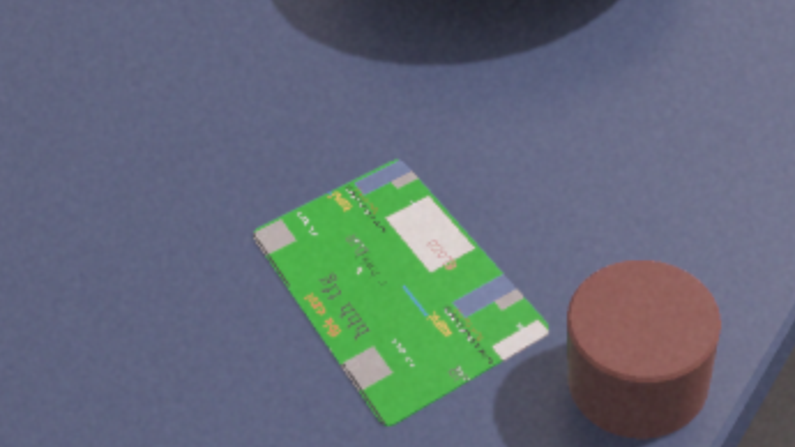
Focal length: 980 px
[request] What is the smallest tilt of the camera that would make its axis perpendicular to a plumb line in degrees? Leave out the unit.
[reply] 47
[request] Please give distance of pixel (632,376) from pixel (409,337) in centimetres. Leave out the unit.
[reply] 7.2
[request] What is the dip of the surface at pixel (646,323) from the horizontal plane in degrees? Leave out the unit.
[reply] 0
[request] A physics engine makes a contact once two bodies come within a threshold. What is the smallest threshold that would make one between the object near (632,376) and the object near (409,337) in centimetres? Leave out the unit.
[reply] 1.0
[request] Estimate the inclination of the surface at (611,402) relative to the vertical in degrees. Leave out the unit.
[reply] 0
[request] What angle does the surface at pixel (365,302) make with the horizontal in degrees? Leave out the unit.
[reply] 0
